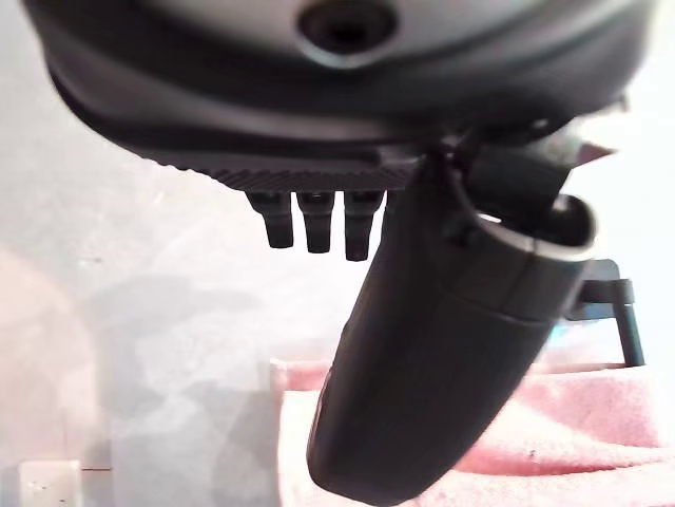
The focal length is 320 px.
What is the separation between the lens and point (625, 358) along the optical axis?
0.270 meters

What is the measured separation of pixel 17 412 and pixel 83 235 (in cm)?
24.5

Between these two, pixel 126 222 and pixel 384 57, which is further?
pixel 126 222

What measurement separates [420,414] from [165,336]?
0.388 m

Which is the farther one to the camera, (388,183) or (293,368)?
(293,368)

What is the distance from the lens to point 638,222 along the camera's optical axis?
1.093 ft

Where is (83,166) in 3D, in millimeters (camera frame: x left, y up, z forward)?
(313, 122, 385)

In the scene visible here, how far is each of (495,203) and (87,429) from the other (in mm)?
520

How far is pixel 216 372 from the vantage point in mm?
373

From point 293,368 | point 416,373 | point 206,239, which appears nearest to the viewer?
point 416,373

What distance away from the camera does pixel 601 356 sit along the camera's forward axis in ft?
0.977

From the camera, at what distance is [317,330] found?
1.187 feet

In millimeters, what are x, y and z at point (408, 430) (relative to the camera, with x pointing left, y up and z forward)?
(-15, -36, 70)

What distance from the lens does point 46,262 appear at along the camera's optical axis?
39.0 cm

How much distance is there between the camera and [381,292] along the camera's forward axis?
0.065m

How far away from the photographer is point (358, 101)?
49mm

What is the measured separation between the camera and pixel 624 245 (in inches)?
13.16

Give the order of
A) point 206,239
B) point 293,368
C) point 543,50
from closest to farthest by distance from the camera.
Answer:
point 543,50, point 293,368, point 206,239

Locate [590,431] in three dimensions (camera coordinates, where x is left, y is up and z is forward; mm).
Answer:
(-214, -141, 270)

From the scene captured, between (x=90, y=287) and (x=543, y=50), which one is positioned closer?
(x=543, y=50)

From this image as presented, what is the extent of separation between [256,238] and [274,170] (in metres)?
0.311

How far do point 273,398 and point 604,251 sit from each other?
39.5 centimetres

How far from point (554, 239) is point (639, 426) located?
330 millimetres
